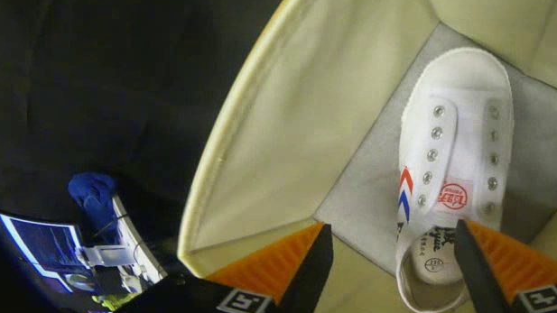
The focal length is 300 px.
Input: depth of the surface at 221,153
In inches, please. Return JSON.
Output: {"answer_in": 6.4}
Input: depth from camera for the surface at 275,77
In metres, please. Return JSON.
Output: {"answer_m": 0.148}
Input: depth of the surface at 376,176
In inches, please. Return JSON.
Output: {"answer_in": 10.5}
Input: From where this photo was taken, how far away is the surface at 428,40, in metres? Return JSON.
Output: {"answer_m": 0.223}
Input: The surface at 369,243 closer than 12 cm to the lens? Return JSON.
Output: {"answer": false}
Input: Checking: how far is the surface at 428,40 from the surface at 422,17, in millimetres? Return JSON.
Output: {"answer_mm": 41}
